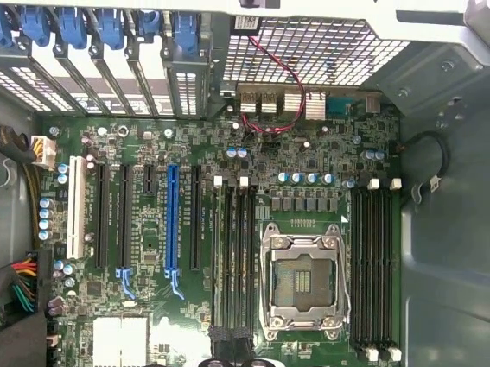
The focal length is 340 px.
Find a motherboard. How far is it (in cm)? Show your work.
Position in the image: (177, 224)
Edges: (55, 254), (399, 249)
Size in pixels = sqrt((399 - 55)^2 + (254 - 249)^2) = 344 px
Real size ≈ 30.7 cm
Depth = focal length * real size / size in pixels = 340 * 30.7 / 344 = 30.3 cm
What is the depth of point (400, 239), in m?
0.311
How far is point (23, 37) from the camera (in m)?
0.191
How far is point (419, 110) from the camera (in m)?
0.249
